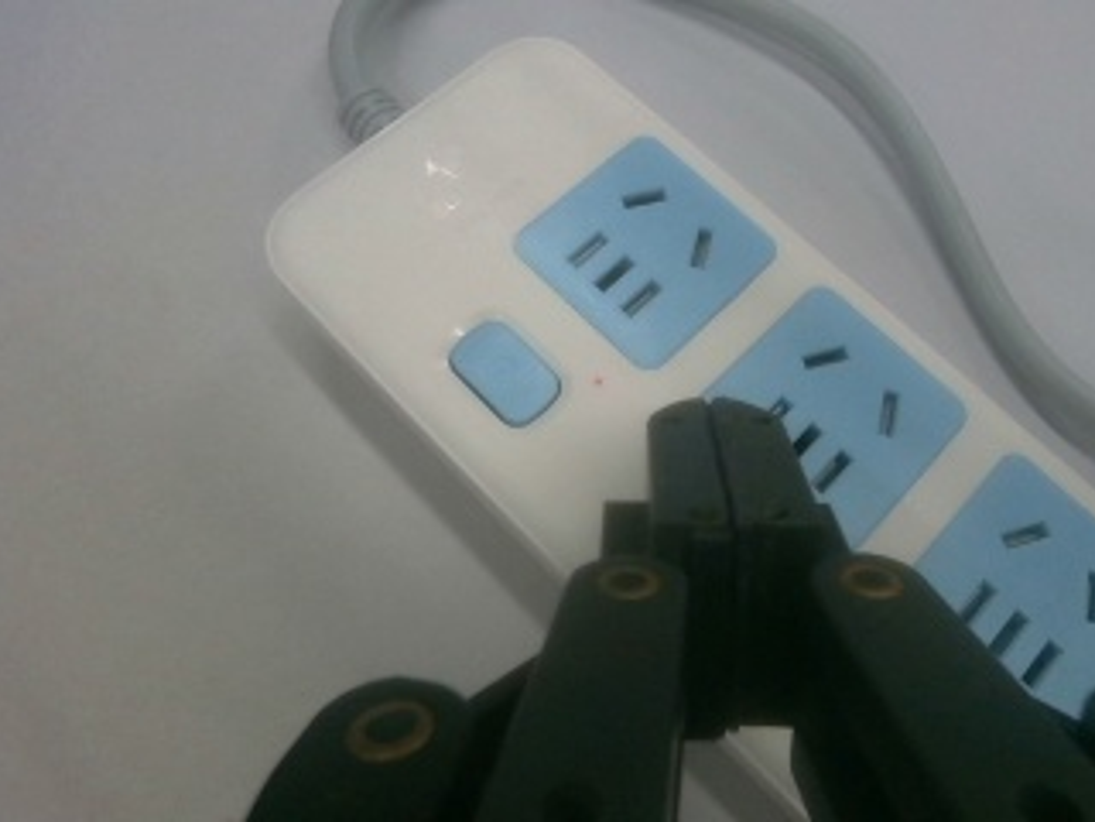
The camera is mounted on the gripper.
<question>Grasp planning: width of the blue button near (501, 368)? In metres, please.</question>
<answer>0.012 metres.</answer>
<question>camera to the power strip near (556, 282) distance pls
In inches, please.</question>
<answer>4.9 inches.</answer>
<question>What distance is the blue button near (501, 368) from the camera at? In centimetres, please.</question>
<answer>11.9 centimetres.</answer>
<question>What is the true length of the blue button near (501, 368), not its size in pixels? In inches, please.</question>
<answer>0.7 inches.</answer>
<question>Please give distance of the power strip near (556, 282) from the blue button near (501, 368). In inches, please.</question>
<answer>0.7 inches.</answer>
